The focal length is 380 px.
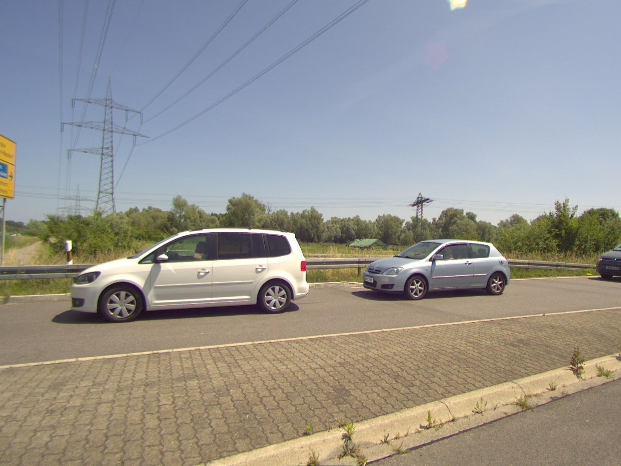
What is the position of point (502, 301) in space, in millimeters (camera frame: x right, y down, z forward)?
(4469, 1537, 8642)

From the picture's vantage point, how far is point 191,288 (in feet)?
23.1

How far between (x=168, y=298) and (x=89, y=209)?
17.4 m

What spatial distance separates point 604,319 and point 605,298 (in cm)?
371

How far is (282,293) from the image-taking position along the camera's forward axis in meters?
7.55

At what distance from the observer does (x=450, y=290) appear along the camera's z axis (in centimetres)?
1022

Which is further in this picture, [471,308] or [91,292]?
[471,308]

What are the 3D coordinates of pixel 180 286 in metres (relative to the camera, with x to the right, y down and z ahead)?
(-2.32, 0.91, 6.96)

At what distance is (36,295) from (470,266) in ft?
33.5

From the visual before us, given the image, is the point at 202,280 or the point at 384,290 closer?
the point at 202,280

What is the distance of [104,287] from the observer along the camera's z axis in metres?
6.66

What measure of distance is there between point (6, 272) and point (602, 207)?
218 feet

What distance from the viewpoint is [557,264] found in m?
15.8

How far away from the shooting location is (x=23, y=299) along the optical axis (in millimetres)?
8563

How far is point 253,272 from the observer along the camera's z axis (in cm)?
736

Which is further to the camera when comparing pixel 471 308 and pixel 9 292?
pixel 9 292

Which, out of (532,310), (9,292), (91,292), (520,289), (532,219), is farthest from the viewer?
(532,219)

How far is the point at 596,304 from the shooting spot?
771cm

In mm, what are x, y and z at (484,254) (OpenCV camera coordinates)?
(4658, 555, 9998)

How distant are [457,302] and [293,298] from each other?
374 cm

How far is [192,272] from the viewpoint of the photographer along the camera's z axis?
276 inches

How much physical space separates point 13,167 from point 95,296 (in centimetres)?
731

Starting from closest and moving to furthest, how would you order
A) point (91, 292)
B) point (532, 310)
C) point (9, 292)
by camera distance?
point (91, 292), point (532, 310), point (9, 292)
